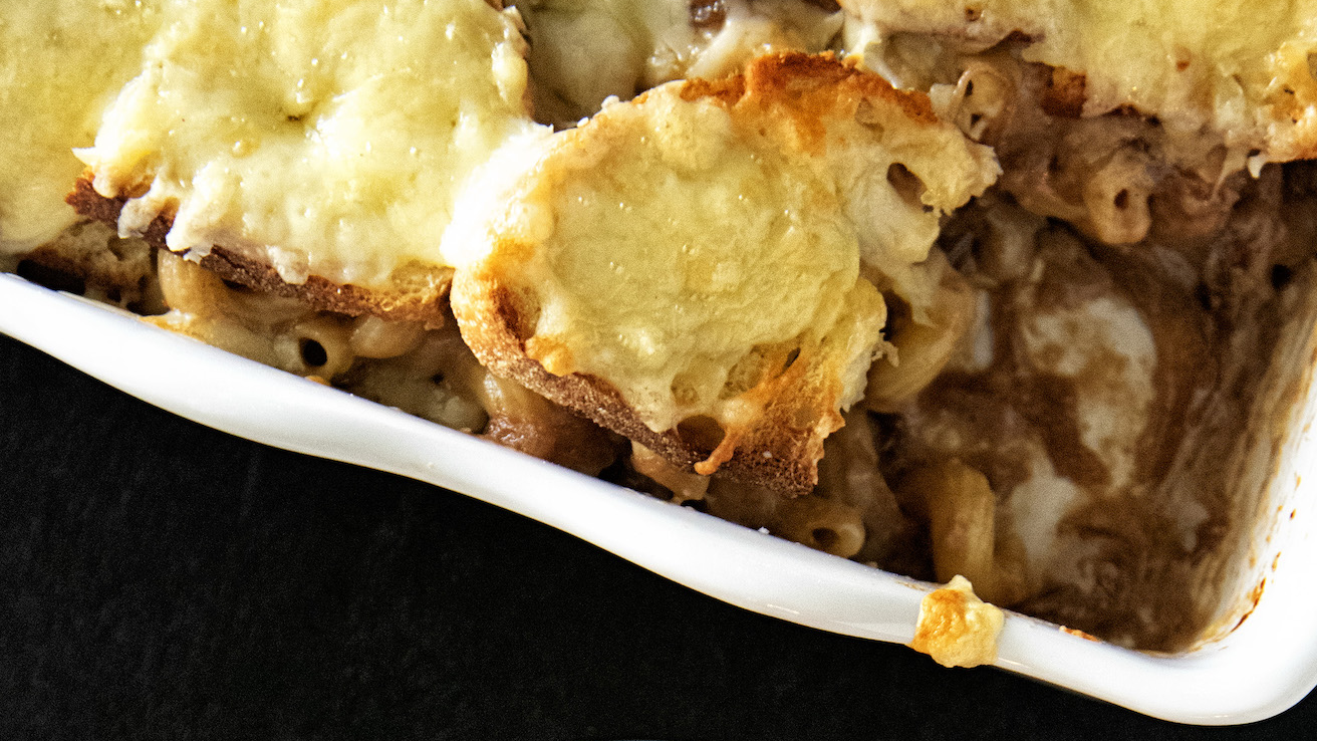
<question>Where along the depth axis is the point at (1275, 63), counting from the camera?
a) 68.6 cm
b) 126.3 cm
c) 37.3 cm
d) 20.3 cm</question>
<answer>c) 37.3 cm</answer>
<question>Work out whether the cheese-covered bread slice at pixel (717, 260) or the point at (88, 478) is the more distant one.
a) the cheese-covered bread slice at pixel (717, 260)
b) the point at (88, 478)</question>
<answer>b) the point at (88, 478)</answer>
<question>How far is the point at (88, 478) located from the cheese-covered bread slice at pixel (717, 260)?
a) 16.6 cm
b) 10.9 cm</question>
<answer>a) 16.6 cm</answer>
